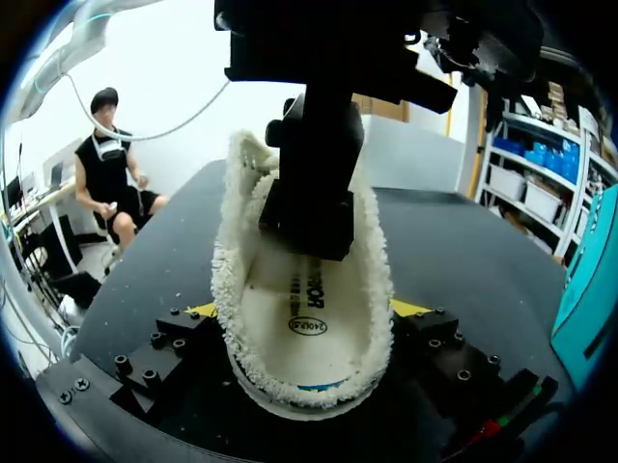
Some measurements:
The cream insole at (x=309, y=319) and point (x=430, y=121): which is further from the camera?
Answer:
Point (x=430, y=121), it's more distant.
